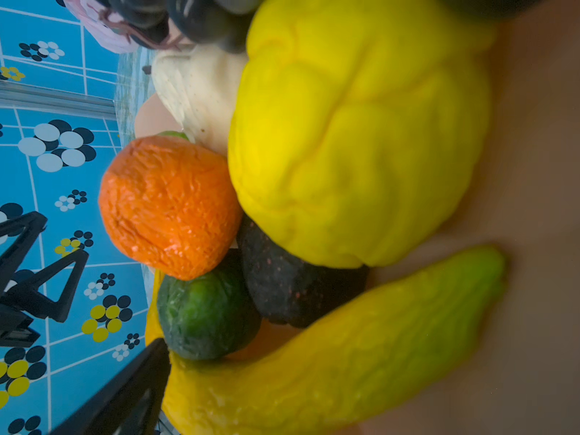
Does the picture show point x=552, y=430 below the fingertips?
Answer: Yes.
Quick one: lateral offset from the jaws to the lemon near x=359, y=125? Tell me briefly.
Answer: Close to 1.7 cm right.
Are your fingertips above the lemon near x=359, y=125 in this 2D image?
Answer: No.
